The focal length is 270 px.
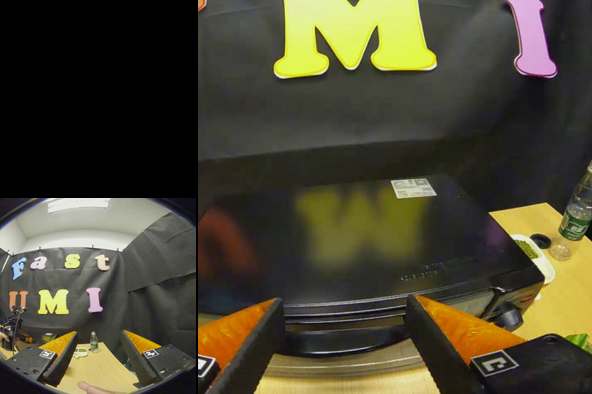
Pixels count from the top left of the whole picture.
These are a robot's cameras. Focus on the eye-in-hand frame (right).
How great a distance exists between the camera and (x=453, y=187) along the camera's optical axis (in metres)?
0.319

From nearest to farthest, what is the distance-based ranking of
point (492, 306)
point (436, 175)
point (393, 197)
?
point (492, 306)
point (393, 197)
point (436, 175)

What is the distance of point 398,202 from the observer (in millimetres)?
280

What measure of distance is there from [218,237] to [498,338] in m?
0.240

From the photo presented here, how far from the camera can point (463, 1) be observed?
463 millimetres

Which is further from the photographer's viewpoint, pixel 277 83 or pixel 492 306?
pixel 277 83

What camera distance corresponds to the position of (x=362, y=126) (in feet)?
1.751

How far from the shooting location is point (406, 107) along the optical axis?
0.544 m

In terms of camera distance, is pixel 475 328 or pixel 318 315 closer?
pixel 475 328

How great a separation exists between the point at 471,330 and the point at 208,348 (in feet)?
0.376

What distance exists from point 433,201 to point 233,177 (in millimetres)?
445

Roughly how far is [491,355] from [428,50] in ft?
2.005

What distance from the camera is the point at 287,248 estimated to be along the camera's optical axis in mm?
201

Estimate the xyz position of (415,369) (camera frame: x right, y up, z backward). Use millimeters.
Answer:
(35, -231, -250)

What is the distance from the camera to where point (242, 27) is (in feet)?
1.195

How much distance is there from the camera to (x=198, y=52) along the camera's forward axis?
13.89 inches

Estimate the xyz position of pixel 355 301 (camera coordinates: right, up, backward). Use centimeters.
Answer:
(-2.3, -7.7, -15.6)

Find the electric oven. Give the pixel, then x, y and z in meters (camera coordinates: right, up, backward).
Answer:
[344,248], at (-0.040, -0.048, -0.206)
